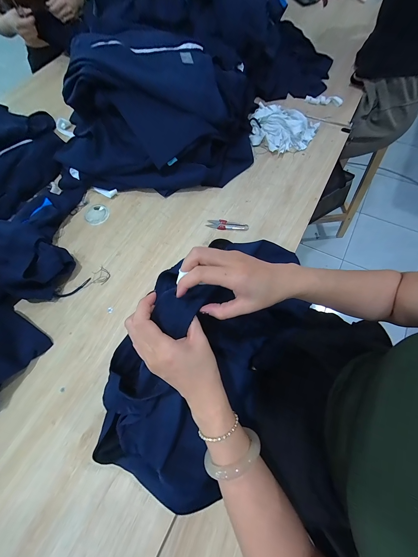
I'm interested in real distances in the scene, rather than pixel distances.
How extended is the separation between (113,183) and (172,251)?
26.5cm

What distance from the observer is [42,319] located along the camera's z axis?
19.13 inches

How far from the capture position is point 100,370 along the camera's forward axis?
1.446 feet

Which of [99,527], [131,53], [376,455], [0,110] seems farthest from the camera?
[0,110]

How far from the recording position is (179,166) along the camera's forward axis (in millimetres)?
571

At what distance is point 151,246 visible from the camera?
55.1 centimetres

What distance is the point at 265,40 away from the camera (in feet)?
2.366

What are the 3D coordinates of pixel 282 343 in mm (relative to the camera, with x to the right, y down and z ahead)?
(141, 125, 432)

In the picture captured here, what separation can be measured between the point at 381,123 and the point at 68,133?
1.020 m

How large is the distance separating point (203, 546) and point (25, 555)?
26.7cm

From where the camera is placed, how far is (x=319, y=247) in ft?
4.517

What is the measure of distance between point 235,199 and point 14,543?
0.758 m

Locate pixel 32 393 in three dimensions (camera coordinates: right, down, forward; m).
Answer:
(-0.336, 0.219, 0.426)

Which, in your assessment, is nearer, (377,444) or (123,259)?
(377,444)

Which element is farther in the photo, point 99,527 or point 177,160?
point 177,160

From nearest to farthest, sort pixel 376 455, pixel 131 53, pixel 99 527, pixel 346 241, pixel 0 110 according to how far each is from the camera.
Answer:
pixel 376 455 → pixel 99 527 → pixel 131 53 → pixel 0 110 → pixel 346 241

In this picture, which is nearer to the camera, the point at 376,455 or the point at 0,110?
the point at 376,455

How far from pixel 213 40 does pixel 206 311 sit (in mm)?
828

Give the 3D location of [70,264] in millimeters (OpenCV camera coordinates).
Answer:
(-312, -31, 503)

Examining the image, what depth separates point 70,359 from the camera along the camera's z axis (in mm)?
449

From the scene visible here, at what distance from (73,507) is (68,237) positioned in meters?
0.529

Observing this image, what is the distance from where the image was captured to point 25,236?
0.459 m

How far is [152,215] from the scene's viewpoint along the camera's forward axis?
0.587m
